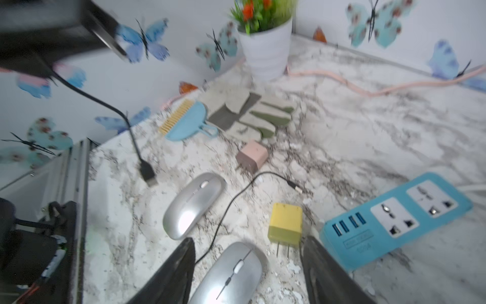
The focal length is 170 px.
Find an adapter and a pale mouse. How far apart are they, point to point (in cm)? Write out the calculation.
Adapter: pixel (375, 228), depth ≈ 19.0 cm
Pale mouse: pixel (198, 195), depth ≈ 27.3 cm
Gap in the image plane ≈ 22.1 cm
Depth gap = 27.3 − 19.0 = 8.3 cm
Total distance = √(gap in the image plane² + depth gap²) = √(22.1² + 8.3²) = 23.6 cm
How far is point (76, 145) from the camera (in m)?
0.47
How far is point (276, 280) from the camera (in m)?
0.21
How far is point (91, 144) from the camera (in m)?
0.48
